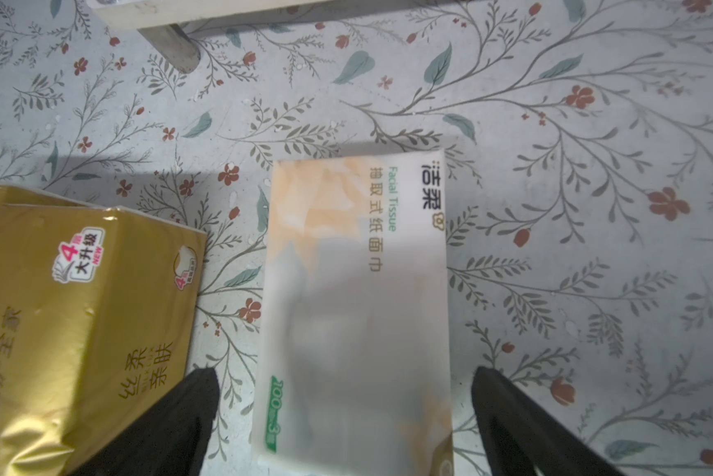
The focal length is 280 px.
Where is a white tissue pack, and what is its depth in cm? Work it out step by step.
Pixel: (354, 406)
Edge pixels: (263, 318), (447, 315)
Apparent size = √((447 − 263)² + (318 − 315)²) = 184 px
Physical size ≈ 8.3 cm
Depth = focal length × physical size / apparent size = 280 × 8.3 / 184 = 12.6 cm
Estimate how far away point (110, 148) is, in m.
0.238
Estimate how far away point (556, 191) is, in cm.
17.0
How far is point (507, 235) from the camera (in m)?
0.171
